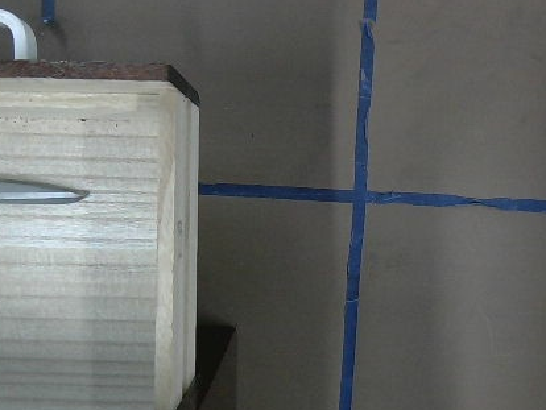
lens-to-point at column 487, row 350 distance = 483 mm
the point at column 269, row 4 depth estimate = 471 mm
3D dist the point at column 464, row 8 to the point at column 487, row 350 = 272 mm
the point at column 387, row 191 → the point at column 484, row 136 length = 88 mm
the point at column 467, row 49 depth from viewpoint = 463 mm
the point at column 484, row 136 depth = 468 mm
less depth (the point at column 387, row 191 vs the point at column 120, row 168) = the point at column 120, row 168
